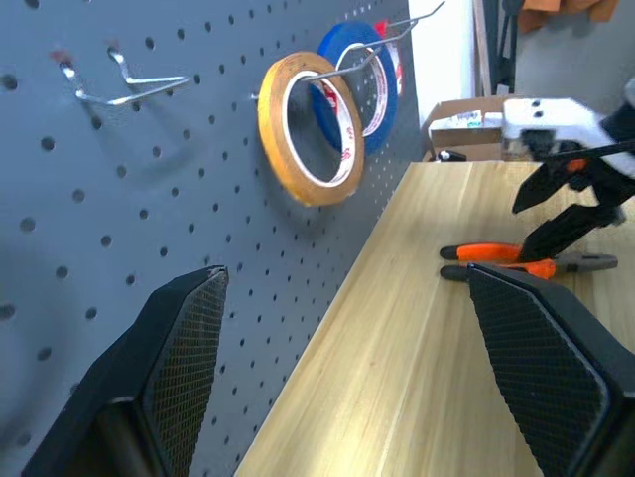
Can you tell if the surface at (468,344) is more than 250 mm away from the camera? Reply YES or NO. YES.
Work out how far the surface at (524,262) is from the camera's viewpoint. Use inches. 14.6 in.
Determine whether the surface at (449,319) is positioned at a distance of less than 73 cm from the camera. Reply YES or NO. YES.
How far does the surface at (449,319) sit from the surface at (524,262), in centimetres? 9.6 cm.
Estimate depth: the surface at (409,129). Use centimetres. 60.7 cm.
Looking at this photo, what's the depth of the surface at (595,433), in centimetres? 6.1 cm.
